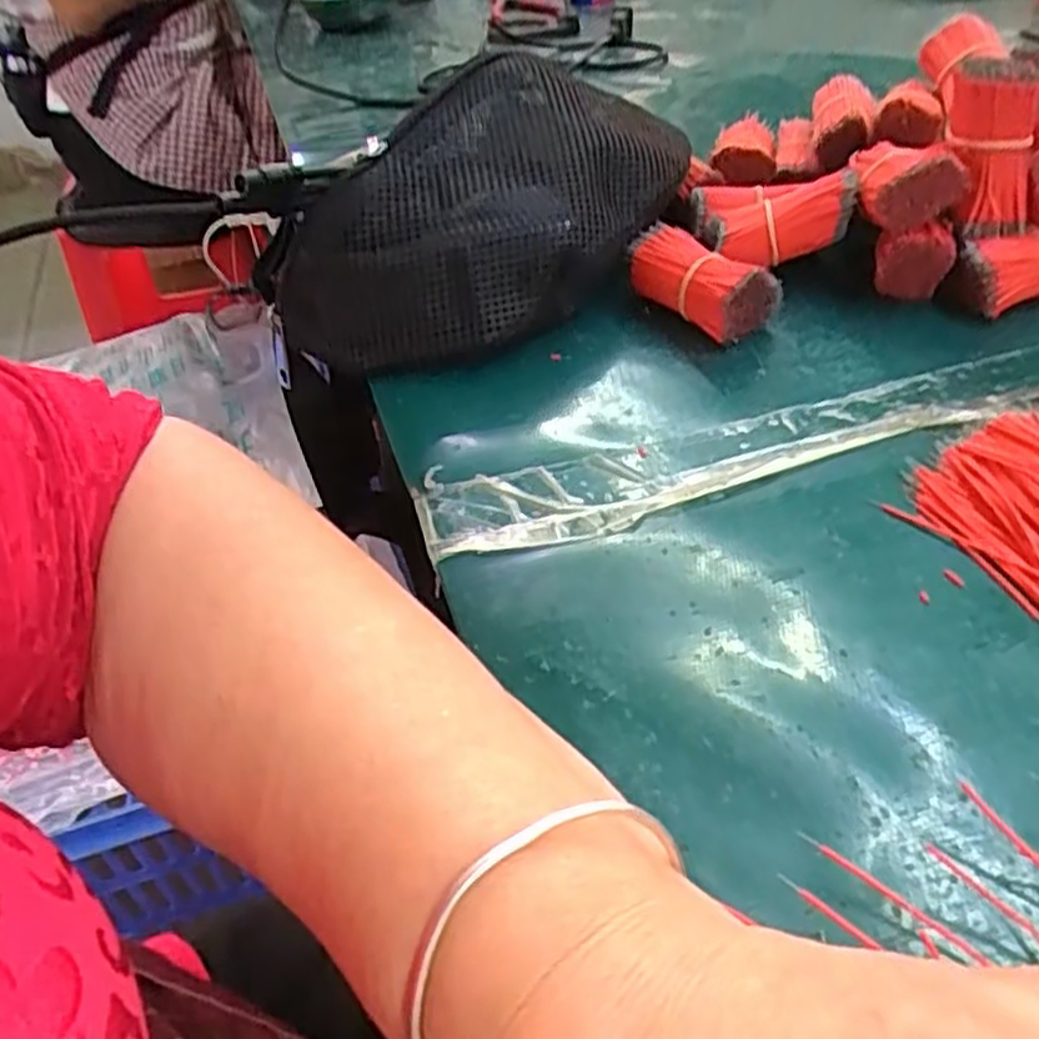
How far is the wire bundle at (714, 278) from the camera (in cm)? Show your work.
Edges: (634, 241), (766, 321)
Real span ≈ 7.4 cm
Span in the image = √((766 − 634)² + (321 − 241)²) = 154 px
Focal length ≈ 860 px
Distance = focal length × real span ÷ span in the image = 860 × 7.4 ÷ 154 = 41.3 cm
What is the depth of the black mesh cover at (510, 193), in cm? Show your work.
Edges: (326, 364), (620, 96)
Real span ≈ 19.5 cm
Span in the image = √((620 − 326)² + (364 − 96)²) = 398 px
Distance = focal length × real span ÷ span in the image = 860 × 19.5 ÷ 398 = 42.1 cm
